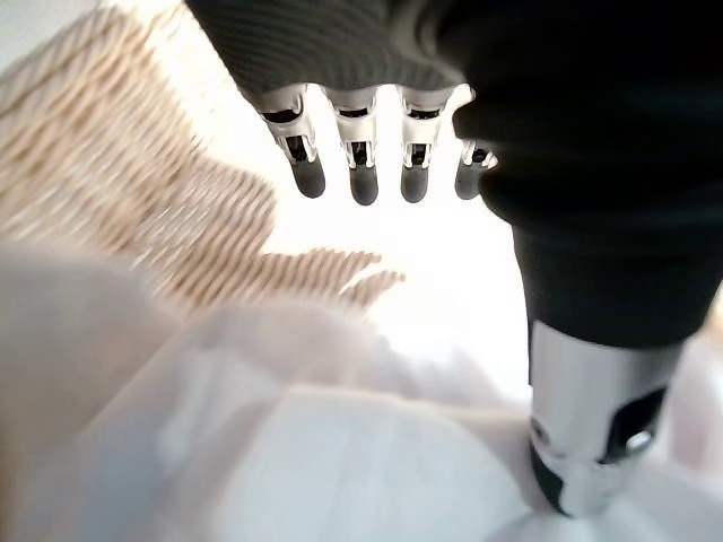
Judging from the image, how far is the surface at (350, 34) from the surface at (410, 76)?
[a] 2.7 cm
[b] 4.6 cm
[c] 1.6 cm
[c]
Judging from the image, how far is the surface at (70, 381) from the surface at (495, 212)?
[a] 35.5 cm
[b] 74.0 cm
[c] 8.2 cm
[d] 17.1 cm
[d]
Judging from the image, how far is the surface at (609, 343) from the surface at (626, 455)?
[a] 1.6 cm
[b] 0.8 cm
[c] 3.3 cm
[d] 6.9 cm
[c]
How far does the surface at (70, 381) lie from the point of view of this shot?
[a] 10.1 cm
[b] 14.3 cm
[b]
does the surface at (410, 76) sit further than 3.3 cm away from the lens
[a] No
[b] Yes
[b]
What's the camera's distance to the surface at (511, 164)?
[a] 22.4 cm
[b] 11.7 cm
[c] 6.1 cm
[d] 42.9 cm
[c]
